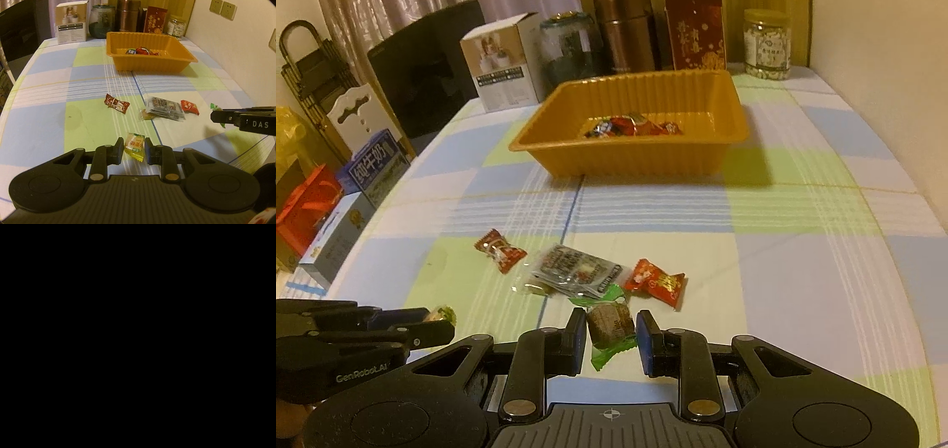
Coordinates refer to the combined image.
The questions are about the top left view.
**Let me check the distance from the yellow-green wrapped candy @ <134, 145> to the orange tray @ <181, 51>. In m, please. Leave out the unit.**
0.393

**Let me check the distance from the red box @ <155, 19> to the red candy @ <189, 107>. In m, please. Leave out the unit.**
0.489

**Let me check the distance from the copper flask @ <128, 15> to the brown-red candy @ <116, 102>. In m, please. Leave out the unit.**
0.450

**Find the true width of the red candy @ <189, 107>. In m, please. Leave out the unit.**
0.025

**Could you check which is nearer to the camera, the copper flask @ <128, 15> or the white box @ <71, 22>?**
white box

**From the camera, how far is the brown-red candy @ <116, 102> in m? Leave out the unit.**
0.267

